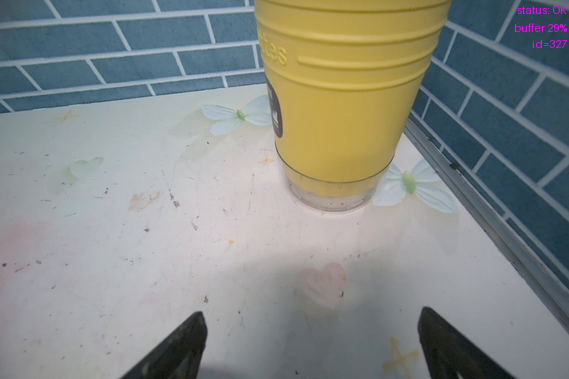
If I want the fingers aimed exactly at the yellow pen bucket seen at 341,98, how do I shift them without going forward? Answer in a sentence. Lining up the fingers on the yellow pen bucket seen at 341,98 means moving them 0.019 m to the right and 0.080 m up.
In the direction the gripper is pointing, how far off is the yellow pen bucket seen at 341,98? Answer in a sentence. Along the tool axis, the yellow pen bucket seen at 341,98 sits beyond the tool tip by 0.066 m.
